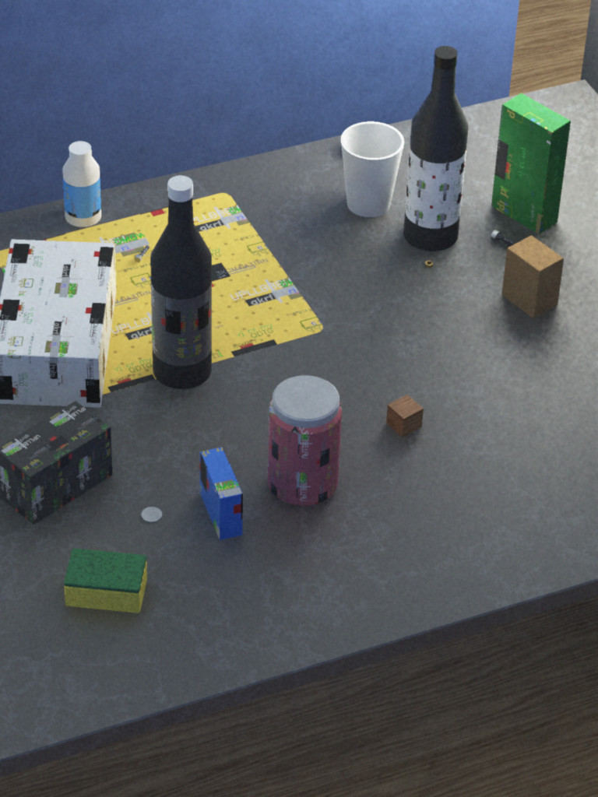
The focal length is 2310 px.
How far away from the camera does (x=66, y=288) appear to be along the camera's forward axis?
9.698 ft

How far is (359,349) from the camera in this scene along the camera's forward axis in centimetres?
301.2

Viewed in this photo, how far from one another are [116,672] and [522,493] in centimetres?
56.4

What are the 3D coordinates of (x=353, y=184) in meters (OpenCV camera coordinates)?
(0.076, -0.296, 3.180)

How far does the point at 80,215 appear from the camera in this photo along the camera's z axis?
3171mm

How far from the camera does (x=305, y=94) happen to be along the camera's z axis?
11.873ft

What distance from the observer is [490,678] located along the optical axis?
3400 mm

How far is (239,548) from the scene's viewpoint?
274.5cm

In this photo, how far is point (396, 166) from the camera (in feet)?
10.396

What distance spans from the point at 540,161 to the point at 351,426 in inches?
19.37

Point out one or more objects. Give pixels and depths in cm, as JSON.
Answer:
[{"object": "coin", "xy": [151, 514], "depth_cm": 277.9}]

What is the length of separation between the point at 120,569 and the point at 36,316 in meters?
0.414

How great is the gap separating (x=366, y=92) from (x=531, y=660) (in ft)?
3.078

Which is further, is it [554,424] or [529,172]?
[529,172]

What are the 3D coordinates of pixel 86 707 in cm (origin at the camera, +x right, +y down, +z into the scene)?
(-23.5, 34.3, 256.0)

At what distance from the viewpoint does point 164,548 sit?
107.93 inches

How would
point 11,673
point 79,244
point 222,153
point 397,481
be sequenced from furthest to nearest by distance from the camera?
1. point 222,153
2. point 79,244
3. point 397,481
4. point 11,673

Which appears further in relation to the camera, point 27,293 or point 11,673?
point 27,293
